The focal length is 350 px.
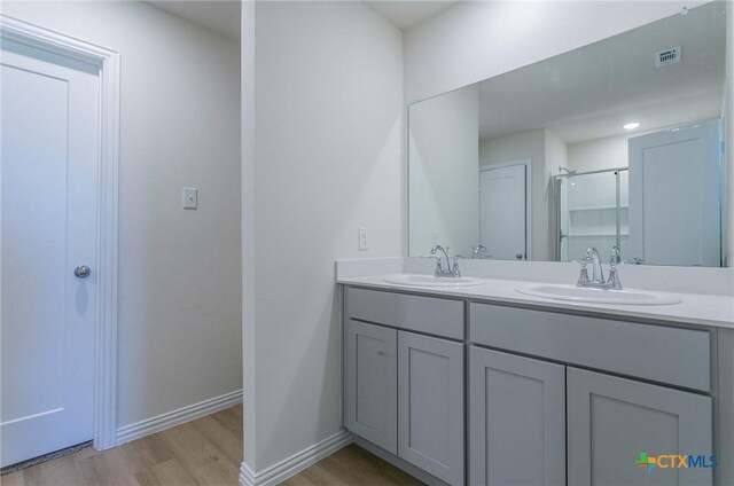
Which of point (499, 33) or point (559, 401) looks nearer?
point (559, 401)

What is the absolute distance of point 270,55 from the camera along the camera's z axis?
5.17ft

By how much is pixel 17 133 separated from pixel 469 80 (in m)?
2.25

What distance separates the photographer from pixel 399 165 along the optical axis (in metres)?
2.24

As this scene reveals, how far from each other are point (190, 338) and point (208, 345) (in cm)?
12

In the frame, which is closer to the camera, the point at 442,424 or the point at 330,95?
the point at 442,424

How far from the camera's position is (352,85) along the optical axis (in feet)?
6.38

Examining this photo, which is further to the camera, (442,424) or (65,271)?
(65,271)

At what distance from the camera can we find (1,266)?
1.60 m

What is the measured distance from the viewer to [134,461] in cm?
170

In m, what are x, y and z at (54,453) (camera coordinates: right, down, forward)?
(-1.53, 1.03, 1.74)

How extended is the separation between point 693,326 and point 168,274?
2.29m

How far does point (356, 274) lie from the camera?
6.29 feet

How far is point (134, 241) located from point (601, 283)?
2.26m

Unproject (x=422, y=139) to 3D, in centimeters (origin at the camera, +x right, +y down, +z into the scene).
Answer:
(35, -65, 220)

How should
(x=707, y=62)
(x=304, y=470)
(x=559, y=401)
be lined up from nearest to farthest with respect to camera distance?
(x=559, y=401)
(x=707, y=62)
(x=304, y=470)

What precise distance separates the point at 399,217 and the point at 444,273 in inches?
19.3

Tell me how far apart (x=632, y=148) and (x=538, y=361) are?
101 cm

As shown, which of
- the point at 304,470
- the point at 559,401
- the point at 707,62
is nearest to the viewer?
the point at 559,401

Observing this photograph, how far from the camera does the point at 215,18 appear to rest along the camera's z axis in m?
2.11

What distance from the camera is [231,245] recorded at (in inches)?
91.3

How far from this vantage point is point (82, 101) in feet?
5.96

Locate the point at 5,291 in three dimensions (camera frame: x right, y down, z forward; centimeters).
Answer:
(-164, 22, 161)
